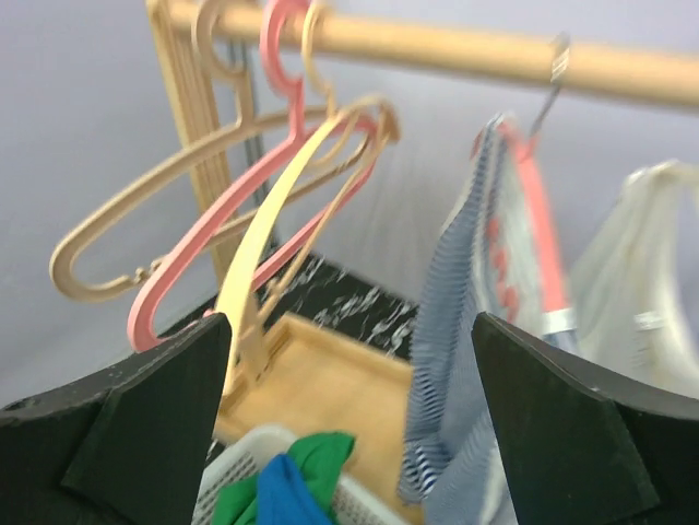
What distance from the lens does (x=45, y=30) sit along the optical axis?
557mm

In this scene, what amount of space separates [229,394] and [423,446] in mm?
321

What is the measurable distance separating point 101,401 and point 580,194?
61.1 centimetres

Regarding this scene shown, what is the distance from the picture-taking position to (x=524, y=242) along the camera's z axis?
32.9 centimetres

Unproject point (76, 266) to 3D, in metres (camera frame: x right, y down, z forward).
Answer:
(-0.465, -0.002, 0.712)

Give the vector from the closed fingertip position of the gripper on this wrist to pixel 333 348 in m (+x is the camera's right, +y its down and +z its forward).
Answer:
(-0.034, 0.125, 0.614)

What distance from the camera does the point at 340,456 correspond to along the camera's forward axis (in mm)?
524

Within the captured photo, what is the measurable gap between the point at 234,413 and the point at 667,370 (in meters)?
0.596

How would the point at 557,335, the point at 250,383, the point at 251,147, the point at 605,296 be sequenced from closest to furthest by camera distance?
the point at 557,335 < the point at 605,296 < the point at 250,383 < the point at 251,147

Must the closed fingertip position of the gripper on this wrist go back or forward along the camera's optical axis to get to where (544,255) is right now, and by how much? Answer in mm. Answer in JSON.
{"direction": "forward", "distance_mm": 102}

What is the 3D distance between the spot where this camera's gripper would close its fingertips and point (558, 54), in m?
0.218

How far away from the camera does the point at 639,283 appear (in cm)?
35.3

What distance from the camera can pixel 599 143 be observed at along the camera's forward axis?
51.9 centimetres

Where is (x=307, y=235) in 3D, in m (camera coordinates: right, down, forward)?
(-0.049, -0.033, 0.450)

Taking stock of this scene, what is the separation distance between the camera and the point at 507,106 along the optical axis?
1.846 feet

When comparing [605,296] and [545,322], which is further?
[605,296]

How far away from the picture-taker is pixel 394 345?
808 millimetres

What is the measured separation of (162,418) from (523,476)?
0.089 meters

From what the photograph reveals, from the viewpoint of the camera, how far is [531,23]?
19.53 inches

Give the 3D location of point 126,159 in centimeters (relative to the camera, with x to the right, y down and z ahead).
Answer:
(-37.9, -18.0, 70.7)

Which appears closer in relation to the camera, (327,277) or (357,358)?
(357,358)

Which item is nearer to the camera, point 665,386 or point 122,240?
point 665,386

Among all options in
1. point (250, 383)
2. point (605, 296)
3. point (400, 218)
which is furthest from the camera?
point (400, 218)

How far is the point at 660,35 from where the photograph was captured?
43.3cm

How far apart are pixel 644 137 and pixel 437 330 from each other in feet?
1.077

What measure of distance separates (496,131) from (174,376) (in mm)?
355

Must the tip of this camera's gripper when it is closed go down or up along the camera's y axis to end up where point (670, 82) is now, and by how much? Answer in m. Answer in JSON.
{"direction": "up", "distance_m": 0.120}
